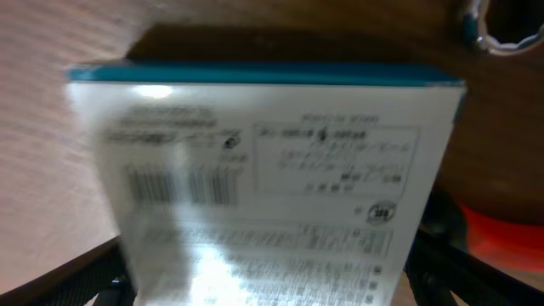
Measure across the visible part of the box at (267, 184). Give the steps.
True size ~ 7.7 cm
Endpoints: (102, 182), (431, 187)
Size in pixels = sqrt((431 - 102)**2 + (187 - 182)**2) = 329 px
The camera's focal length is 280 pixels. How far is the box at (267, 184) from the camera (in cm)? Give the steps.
Depth = focal length * true size / size in pixels = 280 * 7.7 / 329 = 6.6 cm
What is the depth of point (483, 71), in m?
0.068
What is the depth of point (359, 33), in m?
0.065
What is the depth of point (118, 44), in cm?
6.9
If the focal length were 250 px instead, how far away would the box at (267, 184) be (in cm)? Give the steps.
Depth = focal length * true size / size in pixels = 250 * 7.7 / 329 = 5.9 cm
